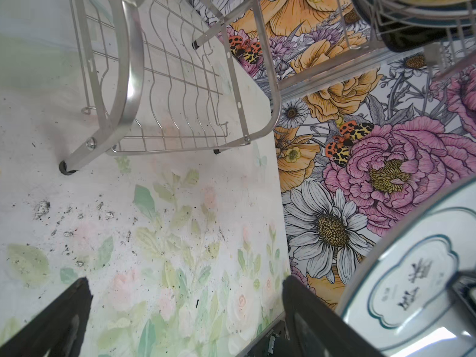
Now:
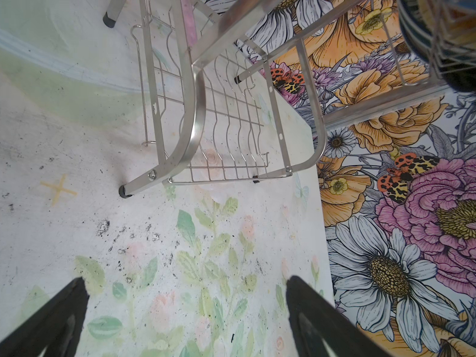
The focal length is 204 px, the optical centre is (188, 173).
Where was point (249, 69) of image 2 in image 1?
[207, 33]
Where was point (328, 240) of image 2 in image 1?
[284, 204]
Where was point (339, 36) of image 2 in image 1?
[294, 3]
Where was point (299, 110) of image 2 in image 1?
[258, 81]
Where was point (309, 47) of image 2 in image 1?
[266, 13]
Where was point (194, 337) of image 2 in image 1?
[158, 309]
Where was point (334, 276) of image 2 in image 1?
[288, 235]
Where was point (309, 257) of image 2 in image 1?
[267, 221]
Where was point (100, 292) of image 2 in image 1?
[44, 281]
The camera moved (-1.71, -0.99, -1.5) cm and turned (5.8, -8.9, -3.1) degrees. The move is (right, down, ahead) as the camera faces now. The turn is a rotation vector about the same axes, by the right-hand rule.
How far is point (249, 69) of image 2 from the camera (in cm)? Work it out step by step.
Same point in image 1: (207, 33)
Lens distortion: small, but non-square pixels can throw off triangulation
Depth ≈ 46.2 cm
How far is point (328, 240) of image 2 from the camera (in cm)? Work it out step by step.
Same point in image 1: (284, 204)
Lens distortion: small
Corrected for the turn = (284, 204) rotated by (-5.8, 8.9, 3.1) degrees = (326, 236)
Shift in y = 236 - 240 = -4 px, too small to triangulate
Depth ≈ 74.5 cm
